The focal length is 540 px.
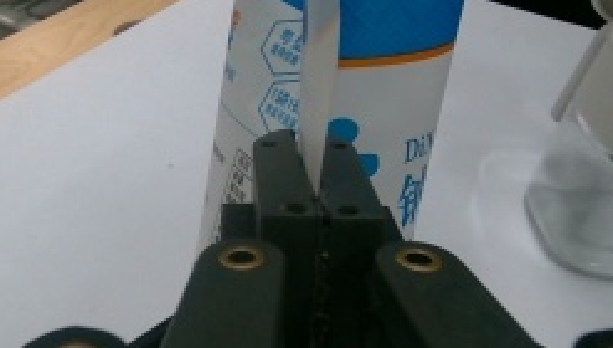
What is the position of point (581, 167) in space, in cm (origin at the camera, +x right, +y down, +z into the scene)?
(12.7, -0.3, 25.9)

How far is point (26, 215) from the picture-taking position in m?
0.265

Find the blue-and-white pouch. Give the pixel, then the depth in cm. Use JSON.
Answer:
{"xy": [351, 78], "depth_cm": 12.7}

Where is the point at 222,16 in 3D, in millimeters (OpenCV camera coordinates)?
(-71, -132, 450)

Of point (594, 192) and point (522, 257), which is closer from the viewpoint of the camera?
point (594, 192)

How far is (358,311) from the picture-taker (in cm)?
8.9

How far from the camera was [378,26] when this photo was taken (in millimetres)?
121

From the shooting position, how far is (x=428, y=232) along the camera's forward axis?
29.0 cm

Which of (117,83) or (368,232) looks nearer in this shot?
(368,232)

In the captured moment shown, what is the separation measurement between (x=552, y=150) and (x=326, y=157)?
0.213 m

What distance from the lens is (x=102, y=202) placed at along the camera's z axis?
0.278 m

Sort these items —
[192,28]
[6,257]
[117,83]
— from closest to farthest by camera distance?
[6,257]
[117,83]
[192,28]

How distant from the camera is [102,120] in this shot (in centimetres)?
33.0

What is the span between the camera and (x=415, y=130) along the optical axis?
13.7 cm

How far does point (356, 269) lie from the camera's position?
8.8 cm

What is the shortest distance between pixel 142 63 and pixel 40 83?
0.071 metres

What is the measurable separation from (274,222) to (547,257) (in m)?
0.241

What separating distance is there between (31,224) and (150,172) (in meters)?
0.069
